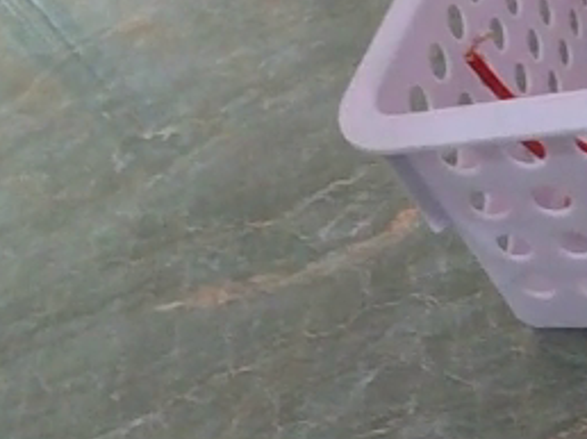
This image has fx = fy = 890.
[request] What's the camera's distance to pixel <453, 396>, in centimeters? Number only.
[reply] 22.7
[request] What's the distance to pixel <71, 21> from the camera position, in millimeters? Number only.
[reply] 593
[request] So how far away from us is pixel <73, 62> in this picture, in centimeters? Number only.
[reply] 54.3
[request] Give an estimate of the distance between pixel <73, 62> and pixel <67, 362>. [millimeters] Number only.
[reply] 254
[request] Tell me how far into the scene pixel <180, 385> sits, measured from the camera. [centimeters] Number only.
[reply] 29.1
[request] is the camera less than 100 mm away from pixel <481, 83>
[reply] Nope.
